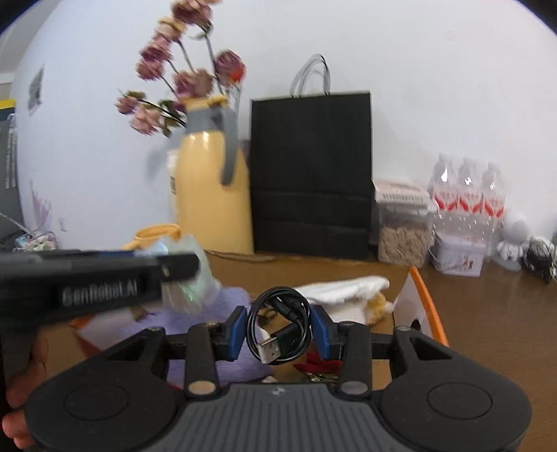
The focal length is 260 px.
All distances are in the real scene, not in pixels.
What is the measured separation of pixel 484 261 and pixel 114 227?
4.166ft

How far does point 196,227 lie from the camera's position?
17.10 inches

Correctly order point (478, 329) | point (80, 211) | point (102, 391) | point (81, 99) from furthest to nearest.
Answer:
point (80, 211) → point (81, 99) → point (478, 329) → point (102, 391)

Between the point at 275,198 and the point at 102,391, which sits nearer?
the point at 102,391

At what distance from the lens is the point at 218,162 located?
1.309ft

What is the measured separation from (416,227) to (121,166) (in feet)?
3.169

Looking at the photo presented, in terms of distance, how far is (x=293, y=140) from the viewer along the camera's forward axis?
0.478 meters

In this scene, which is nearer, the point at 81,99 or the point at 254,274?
the point at 254,274

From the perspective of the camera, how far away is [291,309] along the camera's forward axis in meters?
0.144

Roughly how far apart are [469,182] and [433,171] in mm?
88

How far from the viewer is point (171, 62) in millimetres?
585

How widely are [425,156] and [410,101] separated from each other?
131mm

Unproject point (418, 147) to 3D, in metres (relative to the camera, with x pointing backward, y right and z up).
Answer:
(-0.481, 0.309, 0.228)

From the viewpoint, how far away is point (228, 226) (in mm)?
440

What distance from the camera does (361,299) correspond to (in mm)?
219

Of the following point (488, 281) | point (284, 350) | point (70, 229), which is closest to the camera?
point (284, 350)

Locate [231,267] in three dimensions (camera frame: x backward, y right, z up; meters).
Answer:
(-0.372, -0.070, -0.024)

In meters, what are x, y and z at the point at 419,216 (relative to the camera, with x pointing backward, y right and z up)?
(-0.414, 0.252, 0.061)

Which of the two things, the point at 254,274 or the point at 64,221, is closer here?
the point at 254,274

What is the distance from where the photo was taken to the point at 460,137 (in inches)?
16.99

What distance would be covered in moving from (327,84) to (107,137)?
850 millimetres

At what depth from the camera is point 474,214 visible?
1.422 feet

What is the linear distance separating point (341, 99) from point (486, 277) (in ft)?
1.466
